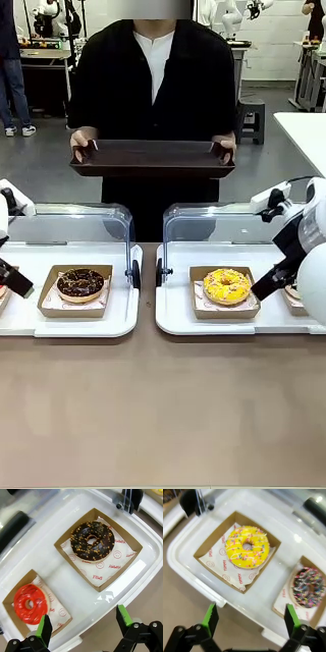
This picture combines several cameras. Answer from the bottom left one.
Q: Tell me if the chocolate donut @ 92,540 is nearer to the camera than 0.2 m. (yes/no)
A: No
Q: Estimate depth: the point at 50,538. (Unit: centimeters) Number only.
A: 28.0
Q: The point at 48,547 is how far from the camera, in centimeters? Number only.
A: 27.5
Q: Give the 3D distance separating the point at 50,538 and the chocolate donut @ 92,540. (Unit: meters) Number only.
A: 0.100
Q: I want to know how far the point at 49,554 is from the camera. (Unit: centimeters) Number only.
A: 27.1
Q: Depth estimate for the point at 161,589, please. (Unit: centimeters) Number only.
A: 27.2
